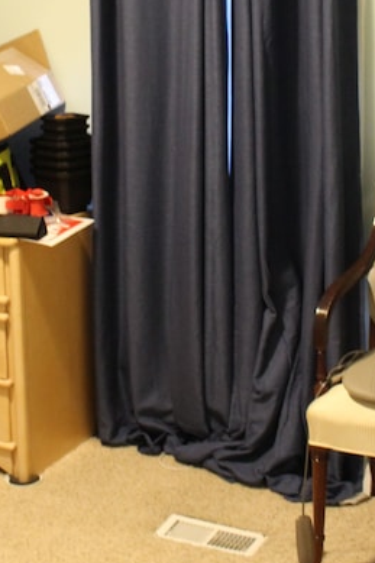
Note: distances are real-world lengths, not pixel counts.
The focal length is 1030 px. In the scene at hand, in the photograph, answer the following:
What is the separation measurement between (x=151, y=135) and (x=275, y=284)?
0.62 metres

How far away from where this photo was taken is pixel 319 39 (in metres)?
2.95

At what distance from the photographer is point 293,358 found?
3.21 meters

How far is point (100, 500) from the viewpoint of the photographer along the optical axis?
3.21m

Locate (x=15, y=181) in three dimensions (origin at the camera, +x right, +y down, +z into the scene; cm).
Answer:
(-59, -34, 351)

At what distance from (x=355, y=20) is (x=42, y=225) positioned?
1137mm

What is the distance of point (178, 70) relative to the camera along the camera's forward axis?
320cm

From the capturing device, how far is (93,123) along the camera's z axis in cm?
333

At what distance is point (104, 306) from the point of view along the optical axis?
3.47m

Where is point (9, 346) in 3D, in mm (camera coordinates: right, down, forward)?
(-559, 200, 3280)

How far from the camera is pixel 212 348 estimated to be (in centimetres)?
333

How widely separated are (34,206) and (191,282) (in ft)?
1.85

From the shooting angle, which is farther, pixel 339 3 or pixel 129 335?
pixel 129 335

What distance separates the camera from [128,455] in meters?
3.51

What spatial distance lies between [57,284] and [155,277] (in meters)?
0.32

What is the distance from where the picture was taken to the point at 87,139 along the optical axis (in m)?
3.49

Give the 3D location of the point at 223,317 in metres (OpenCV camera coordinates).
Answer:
(0.11, 0.11, 3.26)

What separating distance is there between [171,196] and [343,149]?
602mm

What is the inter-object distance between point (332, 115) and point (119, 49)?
2.54 feet
